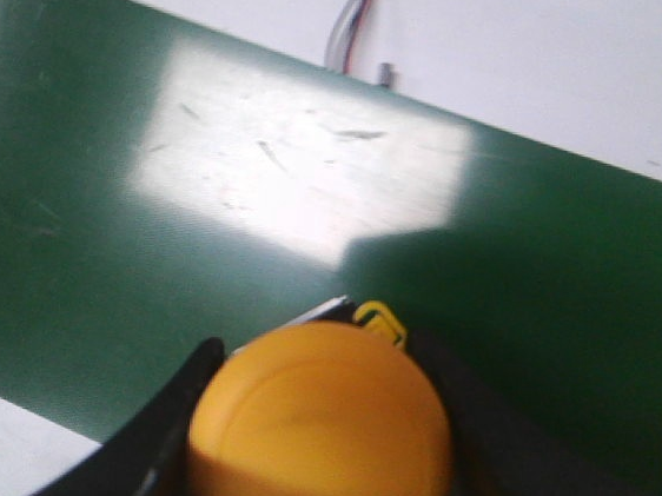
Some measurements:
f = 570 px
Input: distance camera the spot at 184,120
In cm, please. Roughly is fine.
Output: Its depth is about 19 centimetres.
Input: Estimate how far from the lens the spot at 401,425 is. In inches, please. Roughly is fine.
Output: Around 3 inches.
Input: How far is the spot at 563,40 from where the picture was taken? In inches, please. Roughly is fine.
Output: I'd say 10 inches.
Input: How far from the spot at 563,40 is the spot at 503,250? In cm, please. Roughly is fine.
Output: Just about 12 centimetres.
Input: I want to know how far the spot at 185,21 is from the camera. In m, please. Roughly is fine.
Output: Estimated at 0.19 metres.
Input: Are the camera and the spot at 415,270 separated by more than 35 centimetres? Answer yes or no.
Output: no
